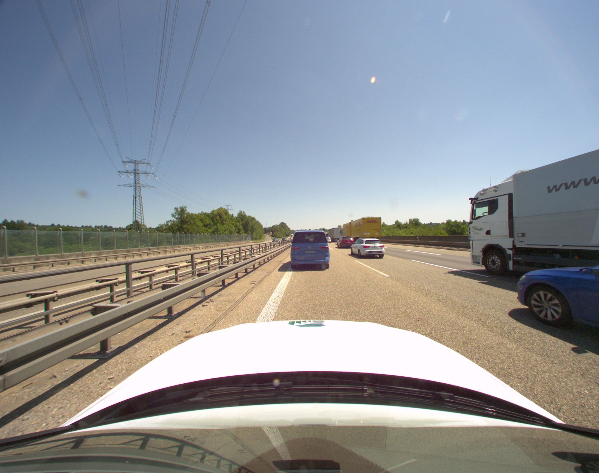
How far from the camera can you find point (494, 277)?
8.09m

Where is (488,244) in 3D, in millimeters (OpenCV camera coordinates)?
(7387, 355, 8960)

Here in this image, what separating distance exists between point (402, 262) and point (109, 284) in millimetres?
12765

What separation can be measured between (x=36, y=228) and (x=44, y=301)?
24.9 metres

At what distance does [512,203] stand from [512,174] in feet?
3.20

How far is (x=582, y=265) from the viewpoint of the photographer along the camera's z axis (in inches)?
143

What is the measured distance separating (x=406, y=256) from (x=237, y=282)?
42.8ft

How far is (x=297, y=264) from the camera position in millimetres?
10412

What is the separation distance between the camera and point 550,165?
6628 mm

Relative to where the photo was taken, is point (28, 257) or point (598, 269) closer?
point (598, 269)

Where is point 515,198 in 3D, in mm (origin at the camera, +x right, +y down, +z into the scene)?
(7362, -1273, 7786)

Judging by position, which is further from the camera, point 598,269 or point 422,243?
point 422,243

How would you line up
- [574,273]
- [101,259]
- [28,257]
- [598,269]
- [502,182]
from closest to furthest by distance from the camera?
[598,269]
[574,273]
[502,182]
[28,257]
[101,259]

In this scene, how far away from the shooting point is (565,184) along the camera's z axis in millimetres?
6213

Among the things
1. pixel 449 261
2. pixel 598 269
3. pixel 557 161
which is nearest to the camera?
pixel 598 269

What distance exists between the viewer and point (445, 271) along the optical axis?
31.7 ft

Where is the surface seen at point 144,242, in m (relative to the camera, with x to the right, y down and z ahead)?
(-23.88, 1.03, 33.61)

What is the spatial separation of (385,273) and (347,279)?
2119 mm

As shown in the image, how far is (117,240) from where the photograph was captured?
93.2 feet

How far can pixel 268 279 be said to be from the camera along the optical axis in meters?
8.27

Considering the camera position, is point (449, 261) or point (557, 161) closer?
point (557, 161)

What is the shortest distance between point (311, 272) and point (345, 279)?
85.4 inches

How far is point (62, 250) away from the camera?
2211cm
